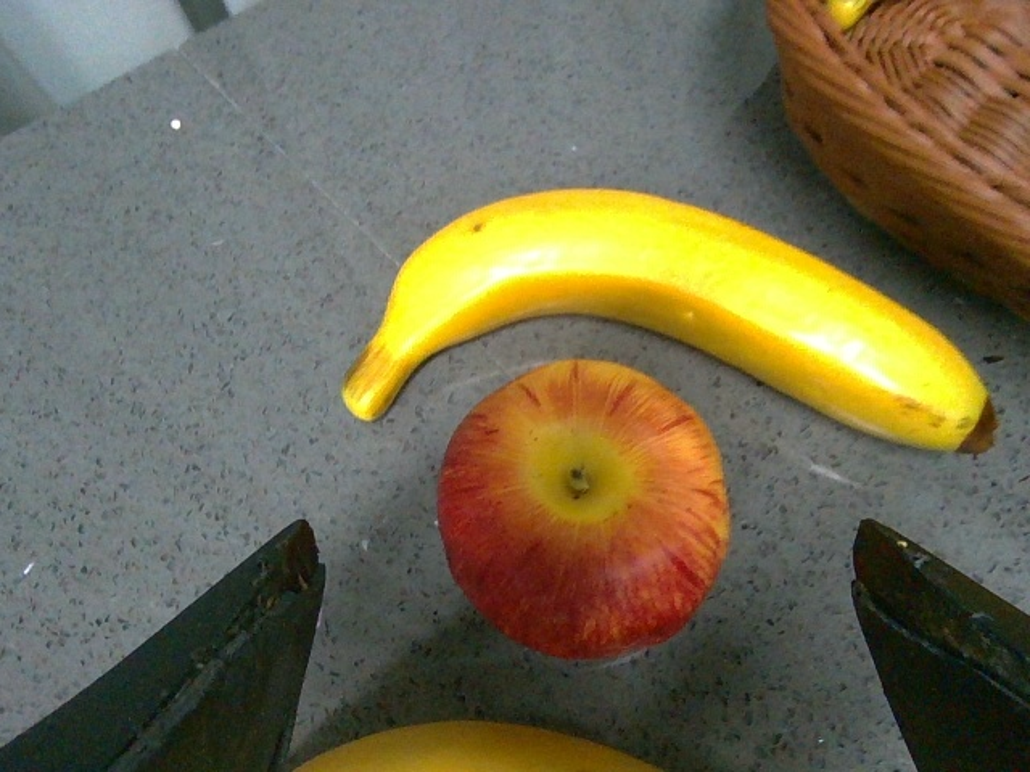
**The apple near (585, 510) or the banana near (667, 266), which one's closer?**
The apple.

**How wide is the apple near (585, 510), for grasping purposes? Give it in centimetres.**
6.2cm.

**Depth reading at the shallow woven wicker basket near (910, 116)? Give it in centimetres.**
17.7cm.

